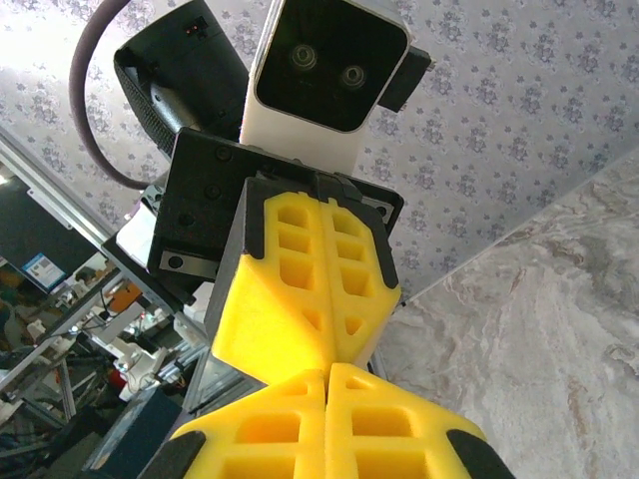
[request] Say the depth of the point at x=103, y=203.
Options: 319 millimeters | 719 millimeters | 213 millimeters | 479 millimeters
[reply] 719 millimeters
[request] From the camera, how far is the point at x=614, y=275?
Options: 930 millimeters | 511 millimeters
[reply] 511 millimeters
[request] Say the depth of the point at x=277, y=102.
Options: 116 millimeters | 56 millimeters
[reply] 116 millimeters
[request] Give me the depth of the point at x=78, y=175.
Options: 446 millimeters | 698 millimeters | 1093 millimeters
[reply] 698 millimeters
[request] Which one is more distant from the lens: the point at x=155, y=377 or the point at x=197, y=201?
Options: the point at x=155, y=377 | the point at x=197, y=201
[reply] the point at x=155, y=377
[request] depth of the point at x=15, y=189
Options: 1311 millimeters | 811 millimeters | 502 millimeters
[reply] 811 millimeters
[request] What is the distance between the point at x=614, y=275 and the point at x=277, y=102, measured point to point?
Options: 282 millimeters | 140 millimeters | 69 millimeters | 570 millimeters
[reply] 570 millimeters
